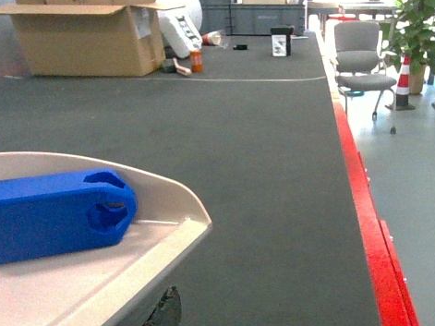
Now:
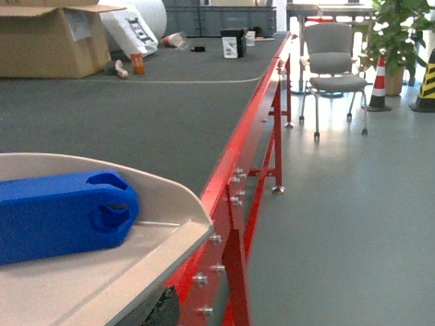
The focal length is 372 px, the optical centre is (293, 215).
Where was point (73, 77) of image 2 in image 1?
[136, 75]
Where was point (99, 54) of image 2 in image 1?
[156, 52]
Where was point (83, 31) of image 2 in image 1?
[145, 29]
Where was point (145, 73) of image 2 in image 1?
[203, 71]
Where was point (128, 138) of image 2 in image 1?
[231, 136]
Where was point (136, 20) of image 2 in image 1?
[183, 18]
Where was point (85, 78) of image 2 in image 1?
[147, 77]
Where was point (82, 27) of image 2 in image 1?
[144, 25]
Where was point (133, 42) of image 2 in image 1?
[183, 40]
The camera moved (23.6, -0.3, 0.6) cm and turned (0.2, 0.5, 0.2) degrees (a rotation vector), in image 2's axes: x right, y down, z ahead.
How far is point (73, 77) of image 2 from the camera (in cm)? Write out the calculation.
Match in image 1: (136, 75)
Lens distortion: small
Without the rotation = (136, 75) rotated by (-0.2, -0.5, -0.2) degrees = (132, 77)
Parallax in x = 132 - 73 = 59 px
Pixels from centre = 132 - 293 = -161 px
Depth = (focal length * move right - pixels from centre * move ahead) / parallax = (372 * 23.6 - (-161) * 0.6) / 59 = (8779.2 - (-96.6)) / 59 = 8875.8 / 59 = 150.4 cm
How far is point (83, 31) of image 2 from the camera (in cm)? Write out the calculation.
Match in image 1: (145, 29)
Lens distortion: small
Without the rotation = (145, 29) rotated by (-0.2, -0.5, -0.2) degrees = (141, 30)
Parallax in x = 141 - 83 = 58 px
Pixels from centre = 141 - 293 = -152 px
Depth = (focal length * move right - pixels from centre * move ahead) / parallax = (372 * 23.6 - (-152) * 0.6) / 58 = (8779.2 - (-91.2)) / 58 = 8870.4 / 58 = 152.9 cm
